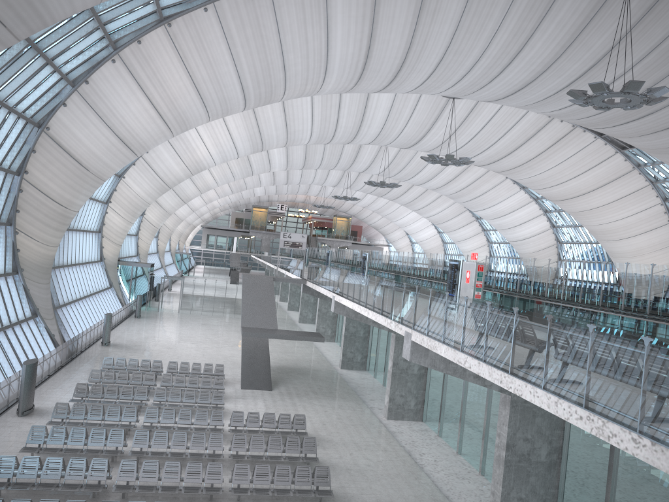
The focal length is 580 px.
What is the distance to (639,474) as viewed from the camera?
12.1m

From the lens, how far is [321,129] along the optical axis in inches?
1850

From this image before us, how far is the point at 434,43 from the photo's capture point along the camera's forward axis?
28022mm

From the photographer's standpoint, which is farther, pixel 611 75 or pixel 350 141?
pixel 350 141

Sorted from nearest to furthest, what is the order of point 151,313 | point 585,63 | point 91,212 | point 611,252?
point 585,63 → point 91,212 → point 151,313 → point 611,252

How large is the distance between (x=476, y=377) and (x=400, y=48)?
18937 millimetres

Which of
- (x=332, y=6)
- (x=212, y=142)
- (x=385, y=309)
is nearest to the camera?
(x=385, y=309)

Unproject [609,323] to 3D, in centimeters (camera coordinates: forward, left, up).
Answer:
(1408, -668, -177)

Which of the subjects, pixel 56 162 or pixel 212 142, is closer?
pixel 56 162

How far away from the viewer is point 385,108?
147 feet

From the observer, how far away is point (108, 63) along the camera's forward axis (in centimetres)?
2378

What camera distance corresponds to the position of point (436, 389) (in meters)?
23.5

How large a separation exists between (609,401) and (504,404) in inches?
328

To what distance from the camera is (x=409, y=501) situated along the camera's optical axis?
52.7ft

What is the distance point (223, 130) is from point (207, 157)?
3.45 m

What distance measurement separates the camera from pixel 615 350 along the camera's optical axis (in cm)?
679

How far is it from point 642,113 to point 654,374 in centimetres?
3194

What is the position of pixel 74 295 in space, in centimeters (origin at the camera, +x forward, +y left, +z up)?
(3549, 1595, -274)

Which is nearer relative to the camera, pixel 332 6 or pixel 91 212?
pixel 332 6

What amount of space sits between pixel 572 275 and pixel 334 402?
12198 millimetres

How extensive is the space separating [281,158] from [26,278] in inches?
1555

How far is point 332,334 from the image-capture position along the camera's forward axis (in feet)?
145

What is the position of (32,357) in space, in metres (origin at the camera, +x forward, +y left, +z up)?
(25.56, 13.30, -4.68)
